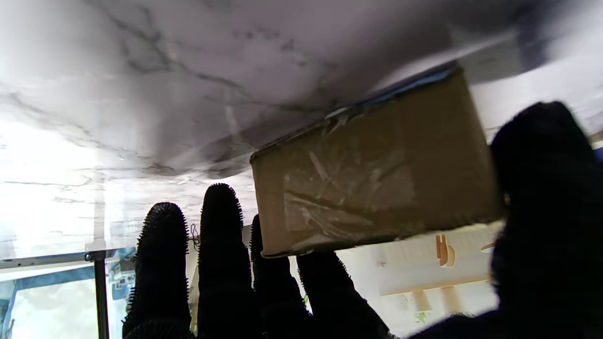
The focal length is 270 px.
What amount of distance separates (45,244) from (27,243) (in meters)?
0.040

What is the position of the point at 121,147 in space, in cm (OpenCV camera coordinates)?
(-6.2, -0.8, 9.1)

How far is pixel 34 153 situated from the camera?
83 millimetres

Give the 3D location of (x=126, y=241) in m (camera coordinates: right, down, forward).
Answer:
(-0.291, 0.120, 0.436)

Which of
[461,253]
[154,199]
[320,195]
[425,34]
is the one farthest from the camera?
[461,253]

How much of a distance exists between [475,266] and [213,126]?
2.166ft

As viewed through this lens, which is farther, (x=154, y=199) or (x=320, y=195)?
(x=154, y=199)

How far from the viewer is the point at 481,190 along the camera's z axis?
0.062 meters

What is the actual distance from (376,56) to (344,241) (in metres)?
0.051

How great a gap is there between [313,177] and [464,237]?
64.0cm

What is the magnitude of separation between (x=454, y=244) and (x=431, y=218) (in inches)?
24.68

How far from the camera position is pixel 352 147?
0.258 ft

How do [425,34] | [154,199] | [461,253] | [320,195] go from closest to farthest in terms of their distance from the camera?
1. [425,34]
2. [320,195]
3. [154,199]
4. [461,253]

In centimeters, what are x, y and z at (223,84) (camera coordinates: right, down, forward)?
(-1.9, -2.1, 6.7)

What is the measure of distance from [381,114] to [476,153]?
2.5cm

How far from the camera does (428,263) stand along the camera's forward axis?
59.1 cm

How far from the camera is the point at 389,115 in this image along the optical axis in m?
0.073

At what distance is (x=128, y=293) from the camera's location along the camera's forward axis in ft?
4.316

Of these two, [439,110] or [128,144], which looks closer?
[439,110]

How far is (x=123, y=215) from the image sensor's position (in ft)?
0.684

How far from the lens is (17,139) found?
2.87 inches

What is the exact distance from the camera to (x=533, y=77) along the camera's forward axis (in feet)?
0.314
